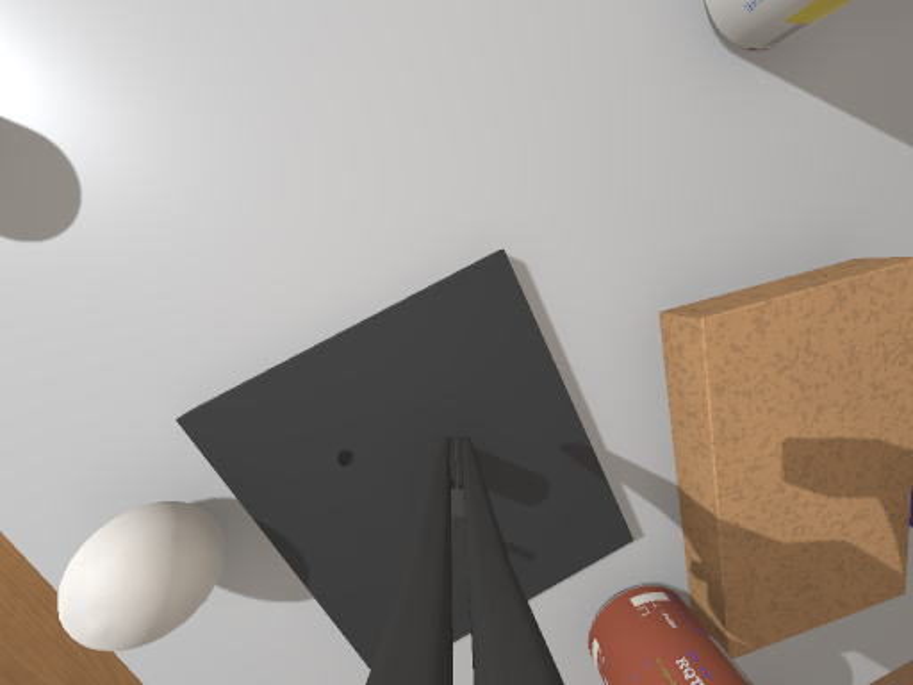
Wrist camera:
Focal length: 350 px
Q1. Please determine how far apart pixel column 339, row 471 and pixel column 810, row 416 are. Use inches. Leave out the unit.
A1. 10

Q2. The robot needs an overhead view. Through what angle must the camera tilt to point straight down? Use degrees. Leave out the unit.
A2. 14

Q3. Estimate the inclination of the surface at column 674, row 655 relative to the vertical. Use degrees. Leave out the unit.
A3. 0

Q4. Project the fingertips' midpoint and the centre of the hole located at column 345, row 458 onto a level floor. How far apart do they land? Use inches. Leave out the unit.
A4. 2

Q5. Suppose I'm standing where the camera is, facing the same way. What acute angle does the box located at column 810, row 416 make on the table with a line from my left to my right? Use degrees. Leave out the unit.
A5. 76

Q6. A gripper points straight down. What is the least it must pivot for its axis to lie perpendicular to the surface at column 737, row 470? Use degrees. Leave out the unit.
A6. 0

